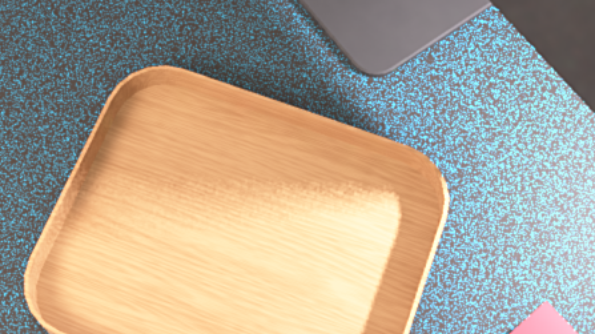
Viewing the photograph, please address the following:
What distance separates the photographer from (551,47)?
809 mm

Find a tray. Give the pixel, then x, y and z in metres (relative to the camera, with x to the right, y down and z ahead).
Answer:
(241, 252), at (-0.048, 0.074, 0.894)

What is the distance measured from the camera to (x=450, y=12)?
3.215 ft

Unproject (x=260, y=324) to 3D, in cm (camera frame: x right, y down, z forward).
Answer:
(-3.1, 13.2, 87.2)

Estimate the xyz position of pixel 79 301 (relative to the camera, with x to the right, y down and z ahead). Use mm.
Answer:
(-185, 114, 875)

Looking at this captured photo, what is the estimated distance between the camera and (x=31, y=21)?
0.978 m

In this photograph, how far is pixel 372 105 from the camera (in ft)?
3.126

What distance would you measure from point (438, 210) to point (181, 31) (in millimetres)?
296

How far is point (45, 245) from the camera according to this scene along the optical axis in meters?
0.875

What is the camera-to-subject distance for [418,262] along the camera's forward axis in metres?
0.895

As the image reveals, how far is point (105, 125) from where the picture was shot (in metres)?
0.921

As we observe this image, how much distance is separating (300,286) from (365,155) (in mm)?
136

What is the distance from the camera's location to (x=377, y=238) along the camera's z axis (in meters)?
0.902
